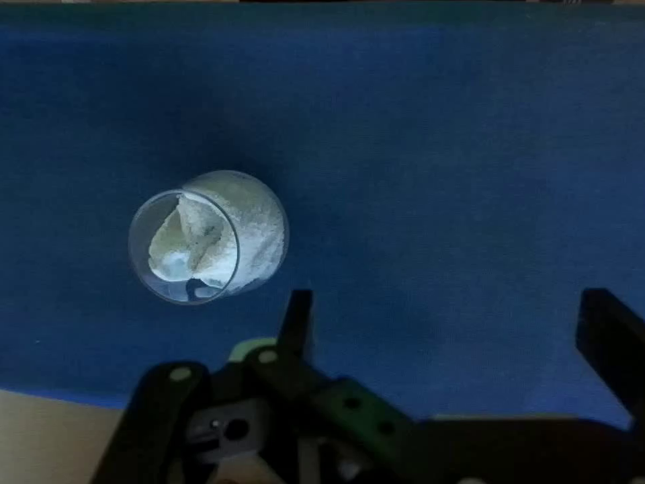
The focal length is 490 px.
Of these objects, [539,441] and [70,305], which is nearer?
[539,441]

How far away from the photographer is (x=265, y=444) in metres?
0.117

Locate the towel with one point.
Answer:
(205,235)

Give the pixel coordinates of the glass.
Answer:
(144, 235)

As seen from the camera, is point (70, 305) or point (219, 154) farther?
point (70, 305)

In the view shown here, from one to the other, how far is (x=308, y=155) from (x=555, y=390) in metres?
0.271

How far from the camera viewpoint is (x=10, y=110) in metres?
0.429

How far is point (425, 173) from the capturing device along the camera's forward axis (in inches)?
14.39

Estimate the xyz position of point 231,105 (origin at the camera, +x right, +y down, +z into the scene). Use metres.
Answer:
(-0.070, -0.106, 0.386)

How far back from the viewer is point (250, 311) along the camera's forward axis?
427 millimetres

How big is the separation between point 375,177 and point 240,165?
0.356ft

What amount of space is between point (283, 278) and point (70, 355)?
22.4 cm

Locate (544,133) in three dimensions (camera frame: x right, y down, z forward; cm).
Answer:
(15.7, -7.7, 33.8)

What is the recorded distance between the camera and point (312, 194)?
39.0cm

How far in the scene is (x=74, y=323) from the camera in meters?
0.467

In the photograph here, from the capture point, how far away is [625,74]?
316 mm

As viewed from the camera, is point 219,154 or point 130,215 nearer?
point 219,154

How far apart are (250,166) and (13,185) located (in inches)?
8.48

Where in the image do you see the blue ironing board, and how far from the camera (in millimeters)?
[447,169], 361 millimeters

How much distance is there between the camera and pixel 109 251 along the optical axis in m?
0.442
